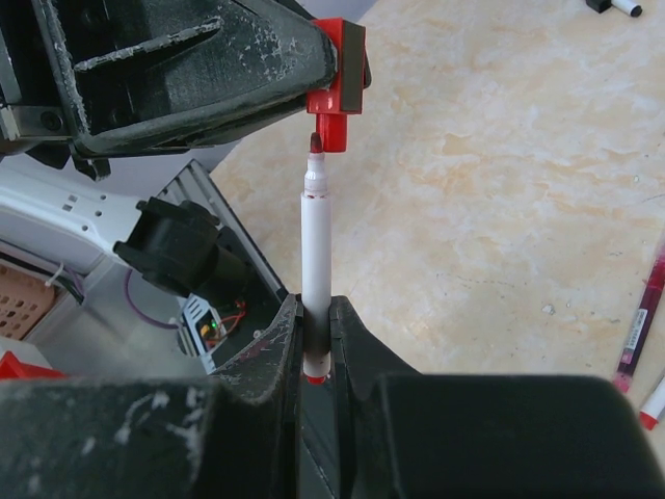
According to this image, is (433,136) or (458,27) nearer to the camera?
(433,136)

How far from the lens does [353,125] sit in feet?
1.751

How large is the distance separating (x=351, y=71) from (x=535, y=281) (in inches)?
11.18

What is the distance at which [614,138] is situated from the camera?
0.348 m

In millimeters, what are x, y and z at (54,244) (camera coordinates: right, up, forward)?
(-456, 13, 662)

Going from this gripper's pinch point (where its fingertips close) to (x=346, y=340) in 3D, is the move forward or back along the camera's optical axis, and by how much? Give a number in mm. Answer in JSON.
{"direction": "back", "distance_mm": 43}

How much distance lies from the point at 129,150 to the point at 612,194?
354 millimetres

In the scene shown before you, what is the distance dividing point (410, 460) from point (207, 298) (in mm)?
449

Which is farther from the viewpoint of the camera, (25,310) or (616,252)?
(25,310)

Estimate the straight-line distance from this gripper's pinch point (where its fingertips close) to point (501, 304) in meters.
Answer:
0.236

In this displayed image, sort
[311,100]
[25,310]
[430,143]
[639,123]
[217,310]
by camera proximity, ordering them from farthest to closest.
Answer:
[25,310] → [217,310] → [430,143] → [639,123] → [311,100]

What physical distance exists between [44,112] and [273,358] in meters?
0.104

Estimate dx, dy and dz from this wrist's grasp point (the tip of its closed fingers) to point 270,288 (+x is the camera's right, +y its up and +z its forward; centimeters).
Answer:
(-6.8, -2.1, 32.6)

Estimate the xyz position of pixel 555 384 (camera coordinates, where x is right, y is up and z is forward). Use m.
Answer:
(0.019, -0.011, 0.035)

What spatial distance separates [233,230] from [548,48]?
43.1 cm

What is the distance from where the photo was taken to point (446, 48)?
1.668 feet

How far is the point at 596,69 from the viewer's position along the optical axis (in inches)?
15.21

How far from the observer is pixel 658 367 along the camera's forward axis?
0.870ft

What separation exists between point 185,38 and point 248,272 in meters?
0.388

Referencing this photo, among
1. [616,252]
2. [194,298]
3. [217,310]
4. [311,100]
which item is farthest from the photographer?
[194,298]

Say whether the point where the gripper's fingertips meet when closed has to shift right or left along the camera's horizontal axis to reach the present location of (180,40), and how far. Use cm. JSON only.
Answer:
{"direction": "left", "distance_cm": 3.8}

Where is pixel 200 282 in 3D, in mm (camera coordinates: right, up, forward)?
(-138, -31, 424)

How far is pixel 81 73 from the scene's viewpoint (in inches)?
4.69

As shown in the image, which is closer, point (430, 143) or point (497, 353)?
point (497, 353)

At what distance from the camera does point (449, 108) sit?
18.14 inches

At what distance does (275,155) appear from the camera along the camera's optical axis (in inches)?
23.22

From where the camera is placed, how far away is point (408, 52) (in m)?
0.541
